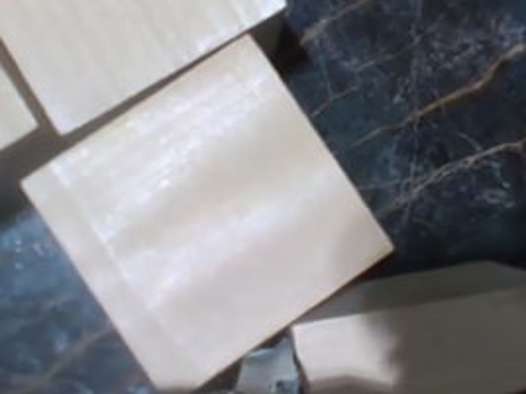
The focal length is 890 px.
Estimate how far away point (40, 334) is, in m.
0.25
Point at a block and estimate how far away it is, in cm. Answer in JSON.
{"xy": [199, 202], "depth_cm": 19.4}
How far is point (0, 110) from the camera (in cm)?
19.1
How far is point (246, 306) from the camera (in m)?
0.19
